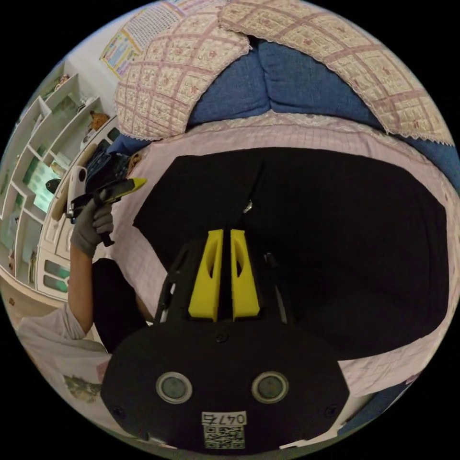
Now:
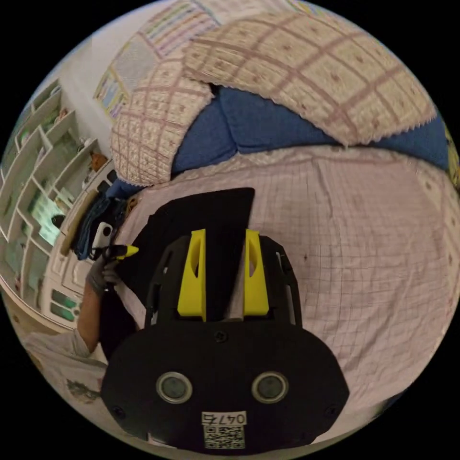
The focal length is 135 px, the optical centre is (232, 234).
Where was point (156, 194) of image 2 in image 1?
[167, 147]
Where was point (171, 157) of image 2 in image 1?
[191, 105]
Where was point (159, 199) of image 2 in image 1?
[171, 152]
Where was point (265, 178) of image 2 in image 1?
[312, 139]
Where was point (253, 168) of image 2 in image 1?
[296, 127]
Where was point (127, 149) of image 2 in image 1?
[136, 100]
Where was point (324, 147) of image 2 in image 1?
[365, 126]
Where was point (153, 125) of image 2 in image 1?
[172, 71]
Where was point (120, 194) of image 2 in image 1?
[123, 150]
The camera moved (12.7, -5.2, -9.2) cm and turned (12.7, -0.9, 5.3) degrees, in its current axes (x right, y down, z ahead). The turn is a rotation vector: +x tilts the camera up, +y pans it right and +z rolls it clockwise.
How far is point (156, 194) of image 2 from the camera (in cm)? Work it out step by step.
In image 1: (167, 147)
Lens distortion: too large to triangulate
Estimated depth ≈ 95.3 cm
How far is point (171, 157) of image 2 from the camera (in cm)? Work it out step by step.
In image 1: (191, 105)
Lens distortion: too large to triangulate
Estimated depth ≈ 76.9 cm
